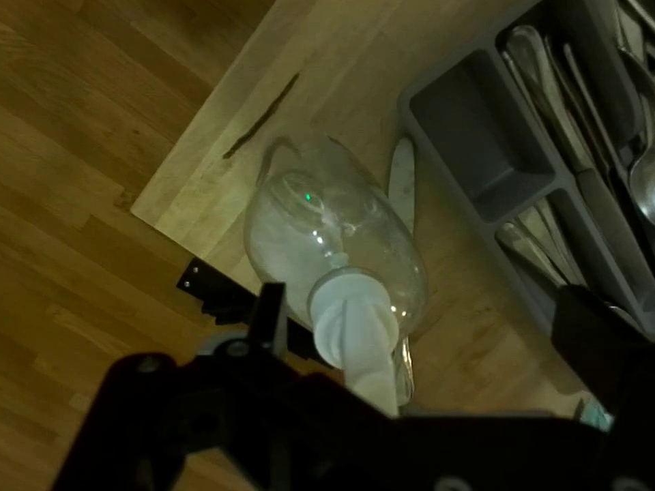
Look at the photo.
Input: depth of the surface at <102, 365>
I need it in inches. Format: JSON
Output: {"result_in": 59.0}
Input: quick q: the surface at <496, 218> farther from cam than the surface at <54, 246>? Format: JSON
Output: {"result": false}
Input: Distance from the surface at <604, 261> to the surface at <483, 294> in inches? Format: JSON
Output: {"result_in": 3.8}
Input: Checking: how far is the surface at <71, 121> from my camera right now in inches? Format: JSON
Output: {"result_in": 48.3}
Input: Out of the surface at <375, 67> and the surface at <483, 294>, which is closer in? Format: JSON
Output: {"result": "surface at <375, 67>"}
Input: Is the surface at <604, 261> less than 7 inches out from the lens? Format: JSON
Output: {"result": false}
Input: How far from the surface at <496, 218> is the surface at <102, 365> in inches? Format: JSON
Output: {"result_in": 56.6}
